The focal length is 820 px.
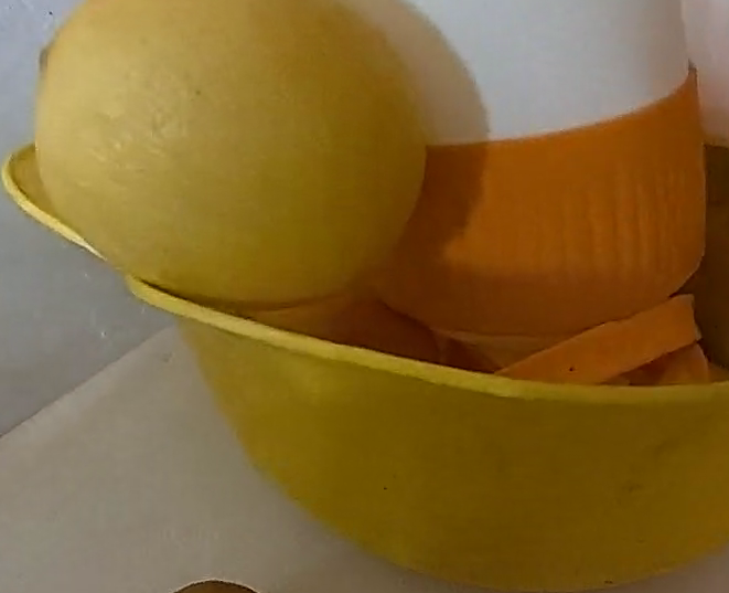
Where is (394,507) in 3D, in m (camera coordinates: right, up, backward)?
(0.006, -0.039, -0.150)

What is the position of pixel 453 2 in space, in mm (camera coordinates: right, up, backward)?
(15, 47, -126)

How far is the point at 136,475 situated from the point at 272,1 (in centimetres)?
15.4

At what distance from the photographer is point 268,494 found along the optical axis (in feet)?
0.694

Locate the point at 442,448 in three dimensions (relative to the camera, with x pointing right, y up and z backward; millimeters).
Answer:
(12, -23, -124)

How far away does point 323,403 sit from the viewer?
0.125 m

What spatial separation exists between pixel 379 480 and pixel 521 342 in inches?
1.54

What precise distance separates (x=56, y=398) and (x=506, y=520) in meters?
0.163

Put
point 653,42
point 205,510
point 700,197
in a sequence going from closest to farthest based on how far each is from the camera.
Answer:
point 653,42
point 700,197
point 205,510

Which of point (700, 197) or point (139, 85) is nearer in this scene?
point (139, 85)

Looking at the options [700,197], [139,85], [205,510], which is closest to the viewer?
[139,85]

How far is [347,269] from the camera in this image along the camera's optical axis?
119mm

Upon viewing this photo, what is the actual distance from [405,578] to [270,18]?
135mm

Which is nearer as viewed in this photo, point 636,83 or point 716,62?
point 636,83

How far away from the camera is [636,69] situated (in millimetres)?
139

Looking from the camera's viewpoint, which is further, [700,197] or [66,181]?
[700,197]

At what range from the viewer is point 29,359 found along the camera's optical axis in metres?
0.237

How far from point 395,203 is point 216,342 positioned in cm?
3.4

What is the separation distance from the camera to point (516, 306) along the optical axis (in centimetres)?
15.0

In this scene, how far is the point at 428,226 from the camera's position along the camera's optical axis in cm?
14.4

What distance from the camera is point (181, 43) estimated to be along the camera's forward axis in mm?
101

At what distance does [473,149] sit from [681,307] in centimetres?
6.0

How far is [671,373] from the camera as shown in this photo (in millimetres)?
163
